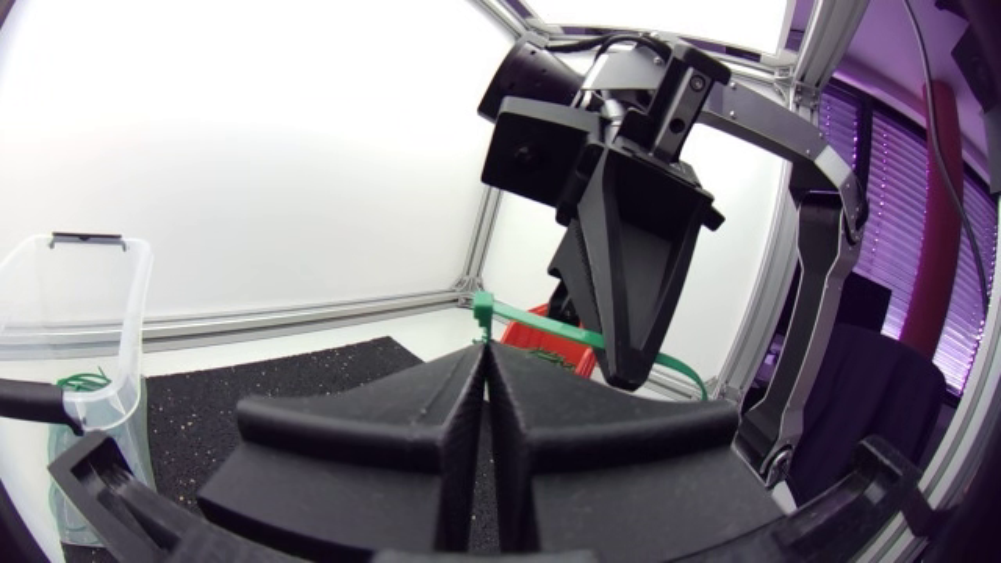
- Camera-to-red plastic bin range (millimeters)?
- 611 millimetres.
